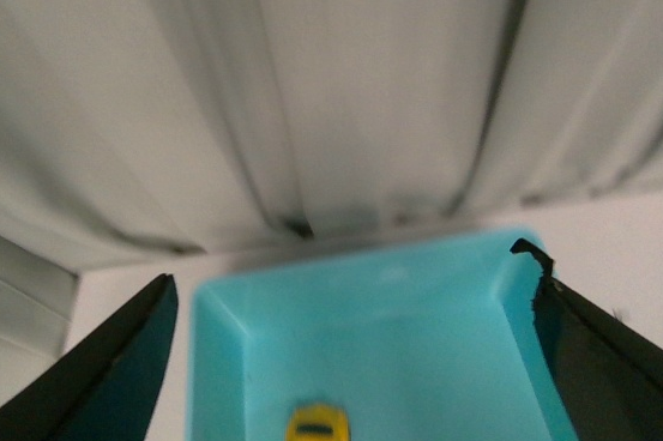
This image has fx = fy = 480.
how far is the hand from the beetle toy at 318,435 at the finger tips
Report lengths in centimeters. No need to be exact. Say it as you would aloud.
twenty-eight centimetres
